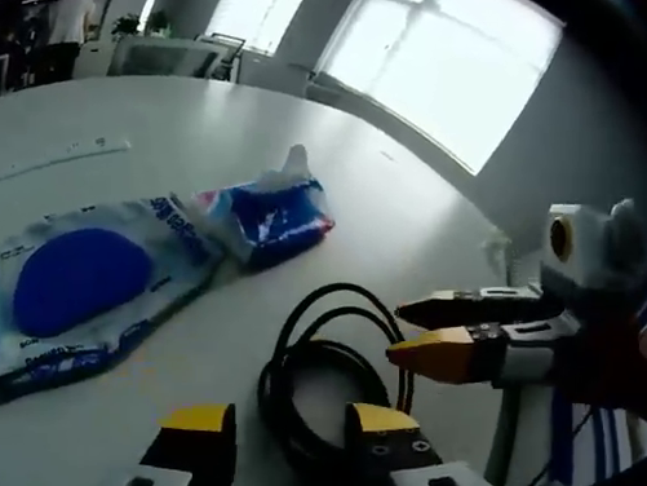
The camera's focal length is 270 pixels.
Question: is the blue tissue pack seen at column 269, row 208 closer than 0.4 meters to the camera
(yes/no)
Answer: Yes

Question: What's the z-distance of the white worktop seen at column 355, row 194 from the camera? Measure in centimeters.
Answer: 46.5 centimeters

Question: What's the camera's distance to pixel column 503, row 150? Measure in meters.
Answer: 1.602 meters

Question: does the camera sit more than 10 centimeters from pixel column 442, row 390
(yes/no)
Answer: Yes

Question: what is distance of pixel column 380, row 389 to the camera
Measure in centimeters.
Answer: 19.2 centimeters

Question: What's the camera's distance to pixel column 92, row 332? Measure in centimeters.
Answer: 11.9 centimeters

